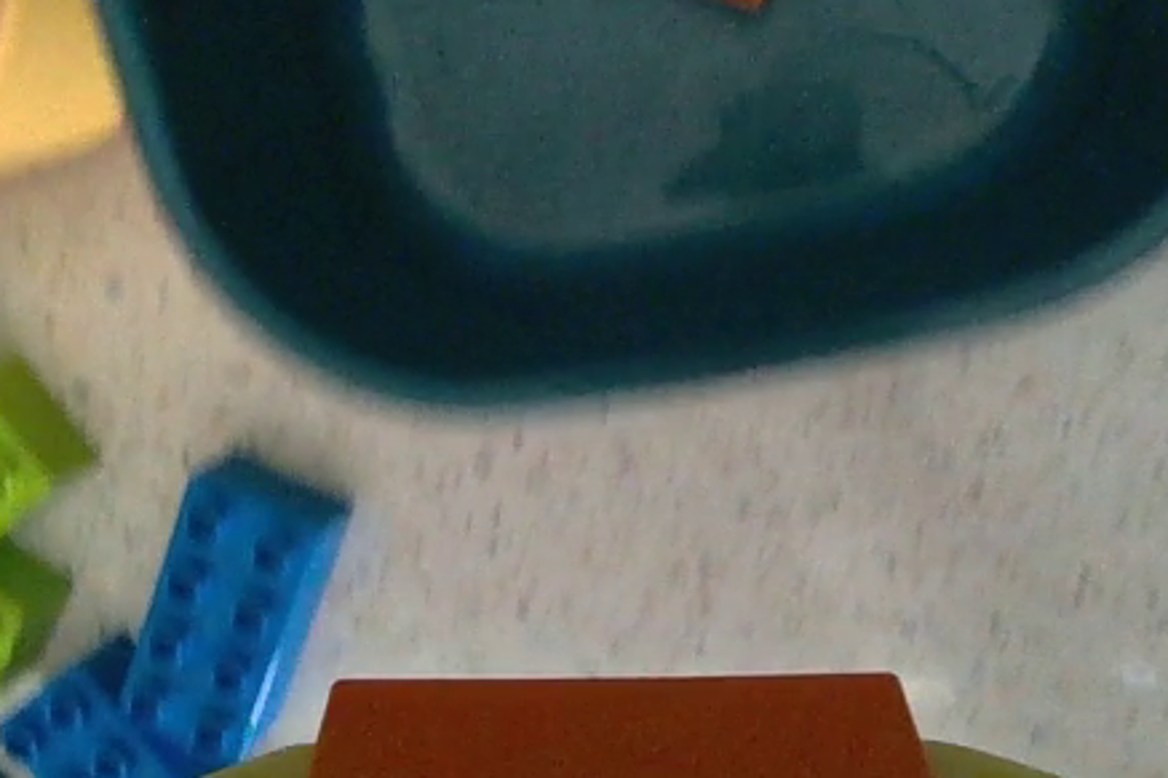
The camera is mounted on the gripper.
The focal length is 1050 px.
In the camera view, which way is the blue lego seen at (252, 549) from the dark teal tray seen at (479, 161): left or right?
left
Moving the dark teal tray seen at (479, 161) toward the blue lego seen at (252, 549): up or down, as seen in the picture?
down
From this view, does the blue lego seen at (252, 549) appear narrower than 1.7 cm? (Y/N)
N
